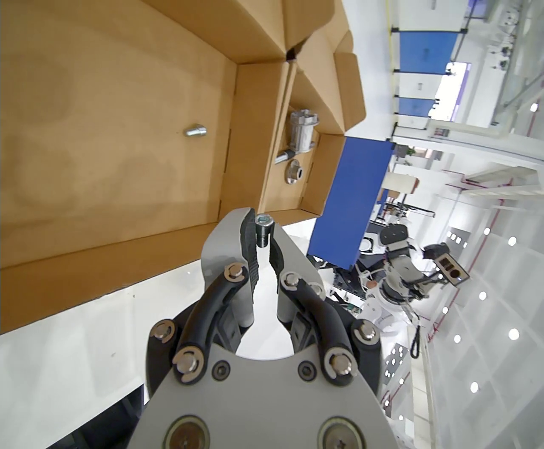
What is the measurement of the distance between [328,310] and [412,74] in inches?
209.77

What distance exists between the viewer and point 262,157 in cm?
24.8

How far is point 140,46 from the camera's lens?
0.484ft

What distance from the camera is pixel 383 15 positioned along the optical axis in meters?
2.478

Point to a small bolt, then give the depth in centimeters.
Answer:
(262, 229), 12.8 centimeters

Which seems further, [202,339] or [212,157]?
[212,157]

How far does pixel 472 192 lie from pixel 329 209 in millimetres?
7592

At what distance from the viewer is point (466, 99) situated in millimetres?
4580

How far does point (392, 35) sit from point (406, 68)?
2.780ft

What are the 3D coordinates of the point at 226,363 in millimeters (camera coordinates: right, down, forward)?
(-12, 41, 62)

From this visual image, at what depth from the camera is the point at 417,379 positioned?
17.639 feet

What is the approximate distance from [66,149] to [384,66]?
4.588m

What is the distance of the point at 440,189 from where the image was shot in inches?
236.81

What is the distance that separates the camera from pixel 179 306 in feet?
0.955

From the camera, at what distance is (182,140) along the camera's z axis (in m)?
0.209

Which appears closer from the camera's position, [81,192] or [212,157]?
[81,192]

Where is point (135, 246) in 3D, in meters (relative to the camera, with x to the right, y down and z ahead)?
(-0.122, 0.016, 0.190)

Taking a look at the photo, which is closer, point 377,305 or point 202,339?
point 202,339
